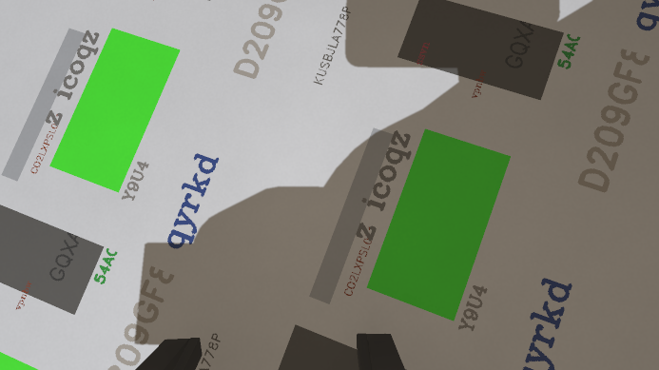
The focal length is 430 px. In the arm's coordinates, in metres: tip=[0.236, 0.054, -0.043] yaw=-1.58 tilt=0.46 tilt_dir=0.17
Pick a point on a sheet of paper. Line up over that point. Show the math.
Sheet of paper: pixel (333, 221)
Going straight down, the gripper lands at: (284, 340)
Error right in the picture ≈ 0.014 m
Error up in the picture ≈ 0.029 m
Picture right, in the arm's axes = (cos(yaw), sin(yaw)) = (cos(-1.58), sin(-1.58)) = (-0.009, -1.000)
Picture up, in the arm's axes = (-sin(yaw), cos(yaw)) = (1.000, -0.009)
Move = error right × picture right + error up × picture up = 0.014 × (-0.009, -1.000) + 0.029 × (1.000, -0.009) = (0.029, -0.014) m
New position = tip + move = (0.236, 0.054) + (0.029, -0.014) = (0.265, 0.040) m
Length of the move = √(0.029² + (-0.014)²) = 0.032 m
Lined up before moving (within 0.02 m)? 0.032 ≥ 0.02, so no
